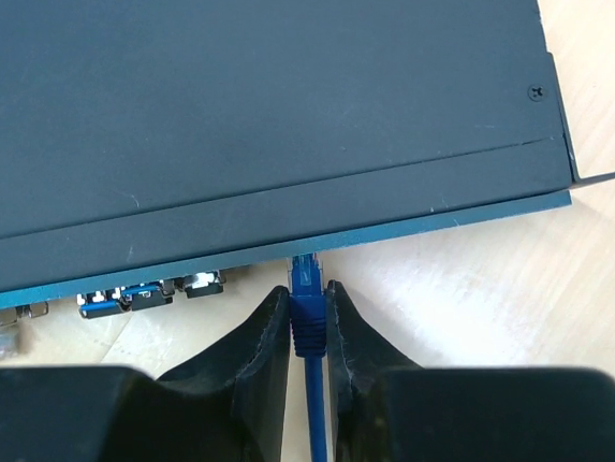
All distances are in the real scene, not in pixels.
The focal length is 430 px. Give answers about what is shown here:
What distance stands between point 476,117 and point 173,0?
9.9 cm

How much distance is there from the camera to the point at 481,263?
16.8 cm

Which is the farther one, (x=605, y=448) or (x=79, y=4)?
(x=79, y=4)

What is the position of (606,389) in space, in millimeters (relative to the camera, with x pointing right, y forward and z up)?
(24, 32, -13)

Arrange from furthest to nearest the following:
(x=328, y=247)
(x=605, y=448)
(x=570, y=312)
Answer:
(x=570, y=312)
(x=328, y=247)
(x=605, y=448)

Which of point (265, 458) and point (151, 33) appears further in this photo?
point (151, 33)

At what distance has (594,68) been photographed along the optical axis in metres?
0.172

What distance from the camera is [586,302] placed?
0.166m

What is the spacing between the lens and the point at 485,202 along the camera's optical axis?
125 millimetres

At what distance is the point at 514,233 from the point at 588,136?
51 mm

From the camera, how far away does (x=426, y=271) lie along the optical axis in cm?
16.8

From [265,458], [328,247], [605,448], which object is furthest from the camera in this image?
[328,247]

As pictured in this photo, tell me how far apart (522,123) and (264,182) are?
3.15 inches

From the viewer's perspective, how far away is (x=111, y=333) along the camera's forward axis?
17.1cm

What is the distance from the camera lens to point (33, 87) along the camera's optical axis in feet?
0.429

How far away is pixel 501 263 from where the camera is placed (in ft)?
0.550

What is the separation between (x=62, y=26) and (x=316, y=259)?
10.6 cm

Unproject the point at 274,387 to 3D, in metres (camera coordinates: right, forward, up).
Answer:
(-0.007, 0.091, -0.033)

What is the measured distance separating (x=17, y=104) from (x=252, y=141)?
72mm

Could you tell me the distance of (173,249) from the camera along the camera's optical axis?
125mm

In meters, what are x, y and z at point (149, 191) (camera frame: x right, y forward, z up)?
(-0.047, 0.128, 0.012)

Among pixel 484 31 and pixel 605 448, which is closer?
pixel 605 448
